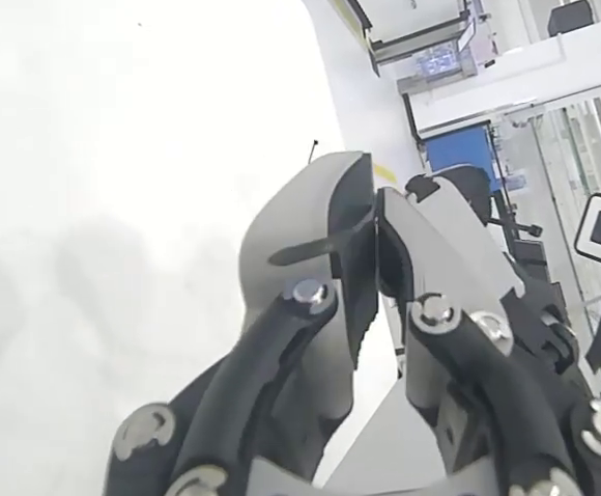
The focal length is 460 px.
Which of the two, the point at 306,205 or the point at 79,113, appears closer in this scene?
the point at 306,205

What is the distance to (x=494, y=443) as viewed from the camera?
6.9 cm

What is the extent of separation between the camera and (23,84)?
0.740 ft

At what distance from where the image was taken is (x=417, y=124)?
10.563ft

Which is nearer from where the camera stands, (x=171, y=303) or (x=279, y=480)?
(x=279, y=480)

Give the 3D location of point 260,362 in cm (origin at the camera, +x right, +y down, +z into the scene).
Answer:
(-0.6, 1.8, 8.4)

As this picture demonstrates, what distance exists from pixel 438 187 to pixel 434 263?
70 mm

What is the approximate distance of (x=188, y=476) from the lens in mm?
70

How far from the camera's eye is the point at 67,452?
0.762 feet

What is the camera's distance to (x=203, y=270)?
1.119 feet

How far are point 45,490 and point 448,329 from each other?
0.202 meters

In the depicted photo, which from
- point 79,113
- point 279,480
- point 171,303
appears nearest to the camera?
point 279,480

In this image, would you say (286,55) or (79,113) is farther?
(286,55)

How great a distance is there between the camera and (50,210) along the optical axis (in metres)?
0.234

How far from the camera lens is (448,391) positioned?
0.280 ft

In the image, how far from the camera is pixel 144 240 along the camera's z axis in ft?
0.955

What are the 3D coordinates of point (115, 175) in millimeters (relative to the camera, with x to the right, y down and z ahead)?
(-102, -45, 275)

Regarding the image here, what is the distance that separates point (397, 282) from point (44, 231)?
181mm

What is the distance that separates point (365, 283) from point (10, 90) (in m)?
0.197

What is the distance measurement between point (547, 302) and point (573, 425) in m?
0.117

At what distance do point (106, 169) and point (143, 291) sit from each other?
0.235 feet

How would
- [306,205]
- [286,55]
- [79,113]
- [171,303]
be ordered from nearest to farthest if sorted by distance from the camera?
[306,205] → [79,113] → [171,303] → [286,55]

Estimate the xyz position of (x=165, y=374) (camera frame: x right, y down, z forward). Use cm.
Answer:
(-7.2, 6.5, 29.2)
